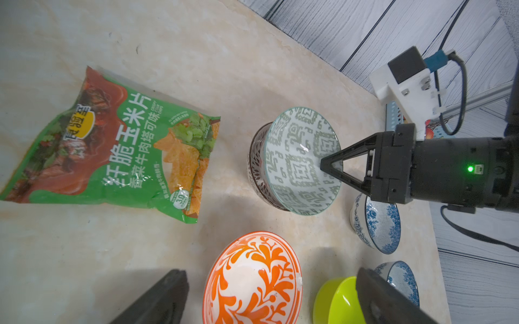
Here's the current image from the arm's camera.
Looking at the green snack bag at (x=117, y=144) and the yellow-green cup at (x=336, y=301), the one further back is the yellow-green cup.
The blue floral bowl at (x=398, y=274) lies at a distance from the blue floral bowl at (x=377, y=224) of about 3.5 inches.
